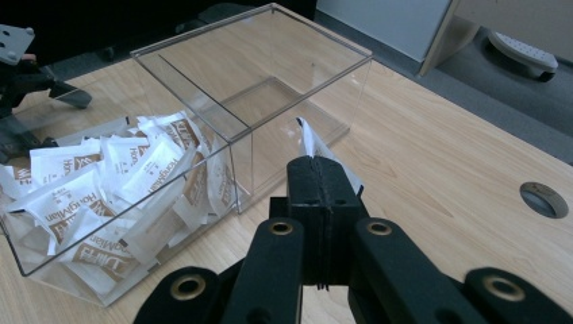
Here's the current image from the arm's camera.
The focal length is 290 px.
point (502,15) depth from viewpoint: 113 centimetres
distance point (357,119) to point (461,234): 19 centimetres
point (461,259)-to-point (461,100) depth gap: 107 centimetres
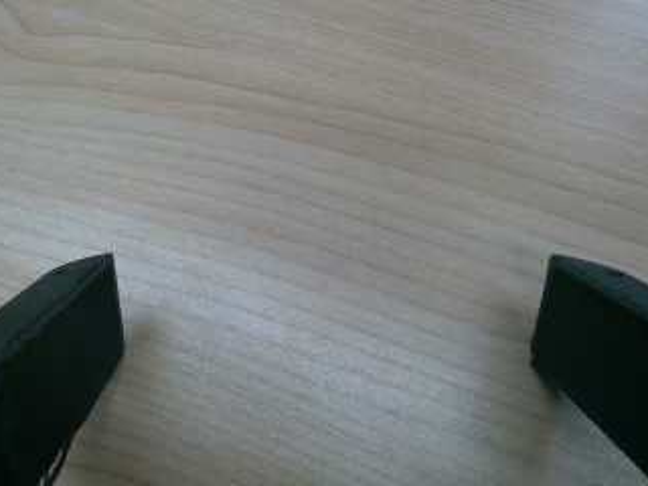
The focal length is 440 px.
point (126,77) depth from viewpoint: 13 centimetres
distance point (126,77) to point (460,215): 11 centimetres
